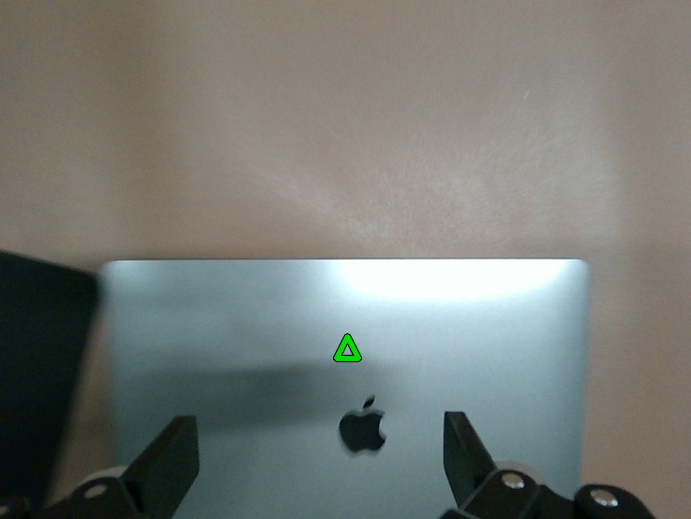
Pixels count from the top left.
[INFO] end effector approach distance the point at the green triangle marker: 0.106 m
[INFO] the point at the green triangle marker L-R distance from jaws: 0.009 m right
